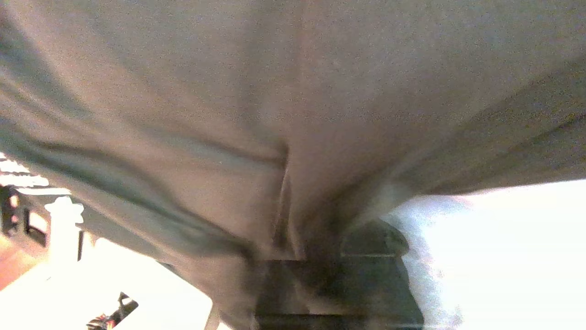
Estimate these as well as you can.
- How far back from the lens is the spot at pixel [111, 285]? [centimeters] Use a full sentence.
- The camera is separated from the spot at pixel [111, 285] by 39.9 centimeters.
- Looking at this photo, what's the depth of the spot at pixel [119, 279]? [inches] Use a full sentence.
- In camera coordinates, the spot at pixel [119, 279] has a depth of 15.9 inches.
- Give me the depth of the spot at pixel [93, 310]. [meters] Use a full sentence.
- Measured from the camera, the spot at pixel [93, 310] is 0.389 meters away.
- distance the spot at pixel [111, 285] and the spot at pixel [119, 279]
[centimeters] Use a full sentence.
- distance from the spot at pixel [111, 285] to the spot at pixel [119, 279] is roughly 1.2 centimeters
